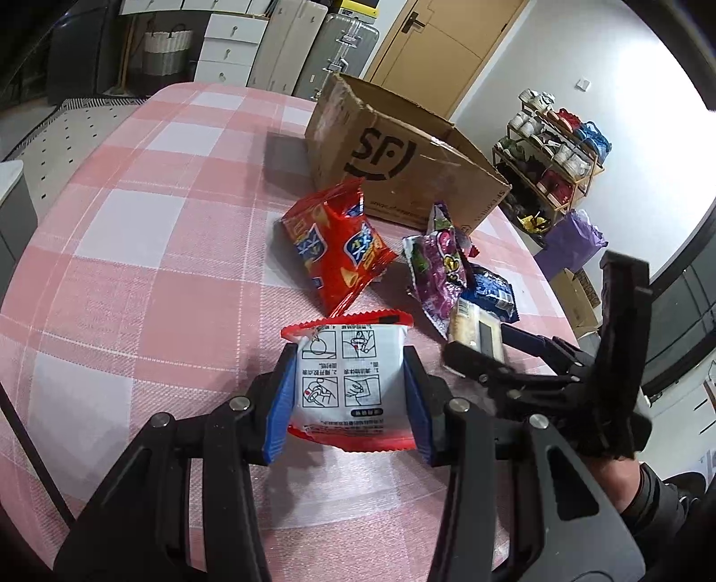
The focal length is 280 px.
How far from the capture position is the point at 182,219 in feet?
0.654

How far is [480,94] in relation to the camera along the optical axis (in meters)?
2.562

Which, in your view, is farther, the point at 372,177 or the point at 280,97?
the point at 280,97

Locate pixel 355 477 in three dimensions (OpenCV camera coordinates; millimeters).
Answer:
(2, 119, 138)

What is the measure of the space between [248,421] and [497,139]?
10.757ft

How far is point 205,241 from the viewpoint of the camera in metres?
0.198

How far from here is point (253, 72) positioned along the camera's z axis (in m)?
1.479

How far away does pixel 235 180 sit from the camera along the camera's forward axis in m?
0.258

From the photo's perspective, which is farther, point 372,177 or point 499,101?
point 499,101

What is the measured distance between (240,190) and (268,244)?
0.080 meters

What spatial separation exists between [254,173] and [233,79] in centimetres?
199.8

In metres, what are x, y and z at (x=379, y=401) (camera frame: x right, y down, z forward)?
(0.010, 0.045, 0.098)

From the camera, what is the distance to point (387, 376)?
10.2 centimetres

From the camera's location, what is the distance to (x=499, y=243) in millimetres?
468

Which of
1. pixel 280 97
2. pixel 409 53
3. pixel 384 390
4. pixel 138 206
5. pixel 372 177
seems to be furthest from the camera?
pixel 409 53

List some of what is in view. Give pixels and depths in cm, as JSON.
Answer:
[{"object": "red chip bag", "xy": [338, 250], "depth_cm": 18.8}, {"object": "white packet", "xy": [349, 376], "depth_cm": 10.3}, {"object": "tablecloth", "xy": [148, 250], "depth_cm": 16.7}]

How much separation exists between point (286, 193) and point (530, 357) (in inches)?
13.85

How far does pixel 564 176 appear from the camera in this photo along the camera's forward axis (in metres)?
1.493
